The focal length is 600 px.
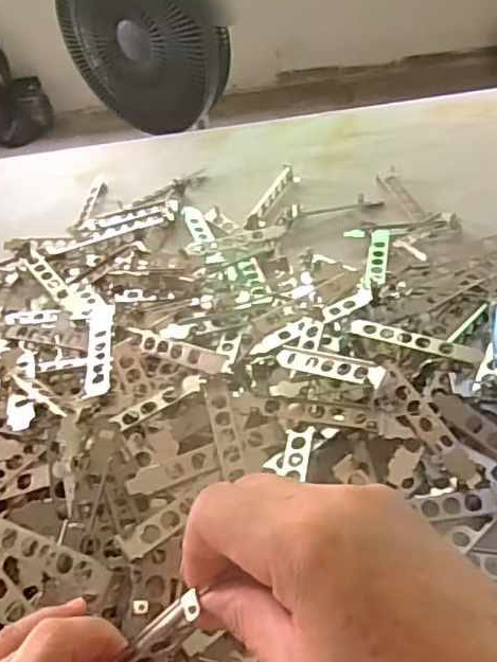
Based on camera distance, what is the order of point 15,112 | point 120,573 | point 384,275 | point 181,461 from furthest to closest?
1. point 15,112
2. point 384,275
3. point 181,461
4. point 120,573

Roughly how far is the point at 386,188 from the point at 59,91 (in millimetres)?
2018

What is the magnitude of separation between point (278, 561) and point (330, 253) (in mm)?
465

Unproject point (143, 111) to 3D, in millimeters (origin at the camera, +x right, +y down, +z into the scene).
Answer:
(-185, -387, 1057)

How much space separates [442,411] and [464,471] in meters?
0.055

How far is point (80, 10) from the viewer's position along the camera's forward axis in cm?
101.0

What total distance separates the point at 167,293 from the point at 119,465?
21.9 centimetres

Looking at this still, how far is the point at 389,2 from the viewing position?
2.253 meters

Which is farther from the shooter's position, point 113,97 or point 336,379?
point 113,97

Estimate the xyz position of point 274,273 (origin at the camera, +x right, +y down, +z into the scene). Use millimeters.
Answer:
(27, -58, 613)

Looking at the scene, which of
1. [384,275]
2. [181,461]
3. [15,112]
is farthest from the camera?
[15,112]

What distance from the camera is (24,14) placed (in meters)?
2.187

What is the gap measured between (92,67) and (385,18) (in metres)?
1.619

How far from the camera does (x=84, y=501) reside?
1.395 ft

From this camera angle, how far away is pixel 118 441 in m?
0.434

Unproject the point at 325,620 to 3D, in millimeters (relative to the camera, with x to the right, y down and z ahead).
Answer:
(25, 92, 196)

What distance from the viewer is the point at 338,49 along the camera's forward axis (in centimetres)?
236.5

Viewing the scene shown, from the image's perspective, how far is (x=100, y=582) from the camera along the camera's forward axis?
1.241 feet

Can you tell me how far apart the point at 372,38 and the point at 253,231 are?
203.6 centimetres

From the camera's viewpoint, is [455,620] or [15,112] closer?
[455,620]

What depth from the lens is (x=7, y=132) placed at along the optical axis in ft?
7.336

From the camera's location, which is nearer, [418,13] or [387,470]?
[387,470]

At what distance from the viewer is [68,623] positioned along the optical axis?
26.2cm
